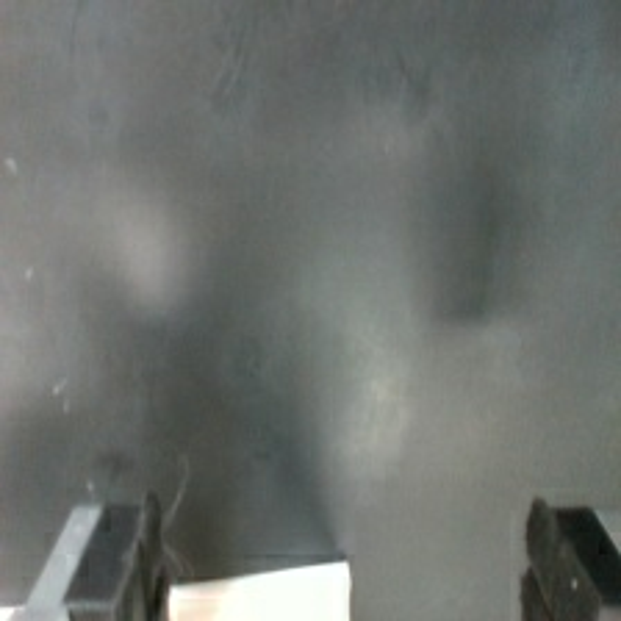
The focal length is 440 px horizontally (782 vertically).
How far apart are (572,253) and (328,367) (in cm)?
5.6

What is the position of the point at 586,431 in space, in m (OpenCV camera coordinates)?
(0.069, 0.018, 0.112)

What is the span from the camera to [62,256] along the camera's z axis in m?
0.086

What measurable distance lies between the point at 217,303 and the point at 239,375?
1.1 cm

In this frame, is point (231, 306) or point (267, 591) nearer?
point (231, 306)

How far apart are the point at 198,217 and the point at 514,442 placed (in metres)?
0.082

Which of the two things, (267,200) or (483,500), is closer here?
(267,200)

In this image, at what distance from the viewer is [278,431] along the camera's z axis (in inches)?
4.03

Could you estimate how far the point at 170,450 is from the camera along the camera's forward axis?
0.100 m

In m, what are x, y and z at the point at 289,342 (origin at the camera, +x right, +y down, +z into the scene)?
(-0.006, 0.005, 0.096)

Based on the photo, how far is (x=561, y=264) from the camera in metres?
0.098

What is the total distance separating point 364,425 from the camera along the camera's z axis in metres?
0.104

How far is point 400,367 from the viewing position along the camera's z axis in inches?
3.98

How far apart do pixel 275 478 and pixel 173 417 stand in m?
0.025

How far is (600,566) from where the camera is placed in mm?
72

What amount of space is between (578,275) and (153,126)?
3.64 inches

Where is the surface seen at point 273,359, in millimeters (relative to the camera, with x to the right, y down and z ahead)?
(-9, 7, 97)

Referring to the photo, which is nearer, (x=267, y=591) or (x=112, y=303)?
(x=112, y=303)

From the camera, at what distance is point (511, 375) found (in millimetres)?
105

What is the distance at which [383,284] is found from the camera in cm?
9.5

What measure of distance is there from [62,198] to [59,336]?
0.017m
